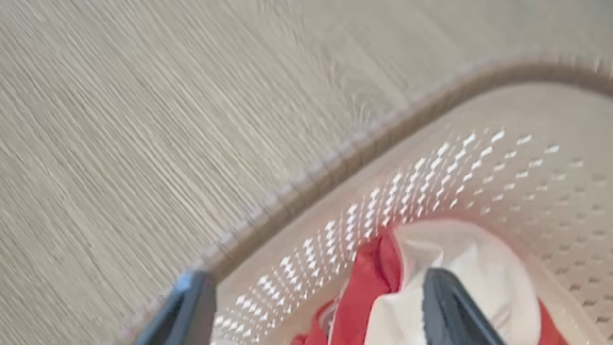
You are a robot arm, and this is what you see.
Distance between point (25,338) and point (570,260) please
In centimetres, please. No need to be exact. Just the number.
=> 33
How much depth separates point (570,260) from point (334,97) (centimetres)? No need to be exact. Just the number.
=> 9
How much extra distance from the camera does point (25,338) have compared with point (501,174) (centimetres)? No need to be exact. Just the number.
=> 7
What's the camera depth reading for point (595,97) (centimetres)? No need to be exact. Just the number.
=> 19
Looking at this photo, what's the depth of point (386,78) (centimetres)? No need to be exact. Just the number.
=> 37
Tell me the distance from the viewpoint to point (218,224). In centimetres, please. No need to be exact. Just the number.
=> 34
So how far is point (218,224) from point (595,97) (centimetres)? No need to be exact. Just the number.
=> 23
